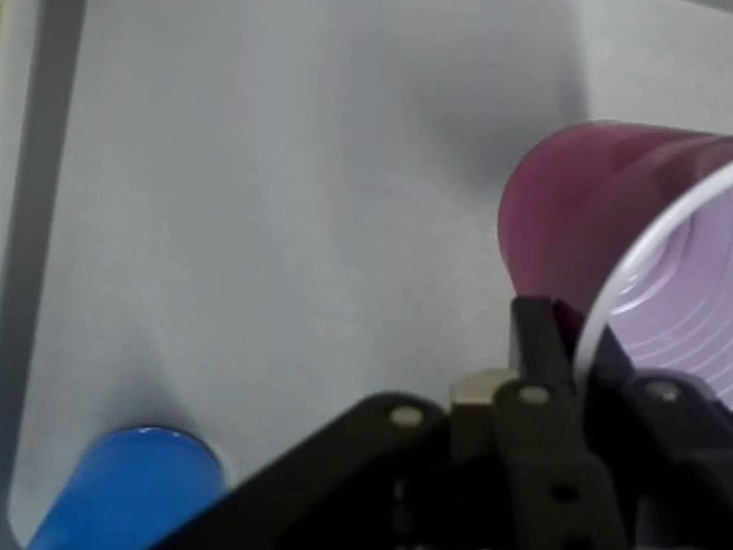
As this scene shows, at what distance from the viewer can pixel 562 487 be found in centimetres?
10.0

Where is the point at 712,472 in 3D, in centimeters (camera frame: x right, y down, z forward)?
(4.0, 2.3, 10.2)

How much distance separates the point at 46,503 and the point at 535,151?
220mm

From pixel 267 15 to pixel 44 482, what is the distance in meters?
0.188

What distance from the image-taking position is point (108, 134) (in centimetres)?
28.6

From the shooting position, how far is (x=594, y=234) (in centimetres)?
16.1

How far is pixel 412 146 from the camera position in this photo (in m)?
0.297

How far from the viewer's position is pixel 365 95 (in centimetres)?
28.9

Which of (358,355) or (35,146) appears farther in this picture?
(358,355)

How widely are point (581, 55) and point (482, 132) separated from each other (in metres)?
0.041

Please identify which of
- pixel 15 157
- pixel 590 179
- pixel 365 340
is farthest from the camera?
pixel 365 340

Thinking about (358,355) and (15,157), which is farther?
(358,355)

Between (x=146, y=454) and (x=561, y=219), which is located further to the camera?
(x=146, y=454)

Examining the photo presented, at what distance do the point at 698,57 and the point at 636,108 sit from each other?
1.02 inches

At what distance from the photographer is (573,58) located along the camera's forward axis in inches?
11.49

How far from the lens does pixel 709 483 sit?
0.100 m

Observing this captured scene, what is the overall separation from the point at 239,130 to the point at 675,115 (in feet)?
0.486

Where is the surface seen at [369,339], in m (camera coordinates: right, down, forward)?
(0.001, 0.023, 0.323)

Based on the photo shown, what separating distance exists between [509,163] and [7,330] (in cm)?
17.7

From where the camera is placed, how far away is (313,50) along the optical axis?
0.282 m

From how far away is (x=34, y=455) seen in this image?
0.326 meters

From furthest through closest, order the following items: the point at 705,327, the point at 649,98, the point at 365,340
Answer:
the point at 365,340 > the point at 649,98 > the point at 705,327

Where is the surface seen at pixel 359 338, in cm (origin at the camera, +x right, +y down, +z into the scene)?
(-0.2, 2.3, 32.2)
